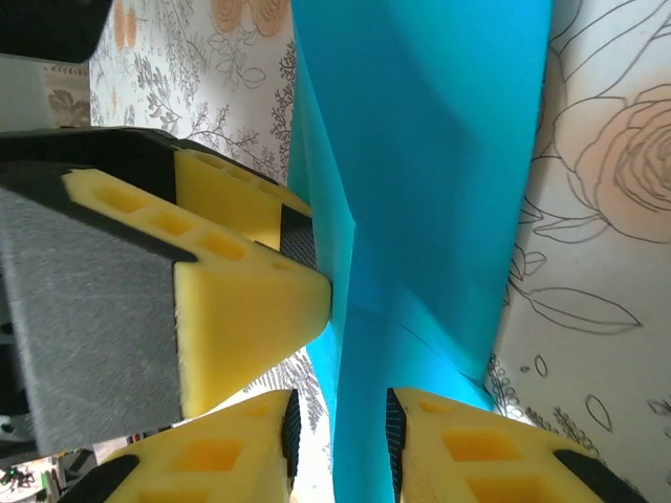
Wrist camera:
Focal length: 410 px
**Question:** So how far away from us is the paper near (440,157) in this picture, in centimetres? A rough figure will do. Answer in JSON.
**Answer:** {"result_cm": 10}

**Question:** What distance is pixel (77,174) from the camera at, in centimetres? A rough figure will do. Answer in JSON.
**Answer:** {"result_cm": 9}

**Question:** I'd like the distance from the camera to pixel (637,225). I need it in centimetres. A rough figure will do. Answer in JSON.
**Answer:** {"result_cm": 7}

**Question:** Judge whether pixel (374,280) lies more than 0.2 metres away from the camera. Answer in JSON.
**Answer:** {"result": false}

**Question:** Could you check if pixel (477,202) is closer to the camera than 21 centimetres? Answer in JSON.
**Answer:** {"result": true}

